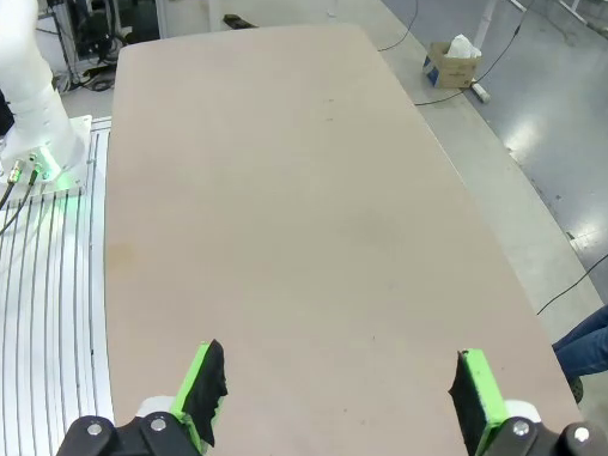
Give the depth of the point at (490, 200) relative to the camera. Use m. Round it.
About 1.91 m.

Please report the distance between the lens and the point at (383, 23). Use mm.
Somewhere near 2918 mm.

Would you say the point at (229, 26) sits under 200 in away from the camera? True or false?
true

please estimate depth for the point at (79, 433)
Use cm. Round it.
Roughly 8 cm.

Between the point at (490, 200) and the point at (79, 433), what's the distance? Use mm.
Roughly 2069 mm.

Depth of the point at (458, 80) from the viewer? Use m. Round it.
It's roughly 2.38 m from the lens.

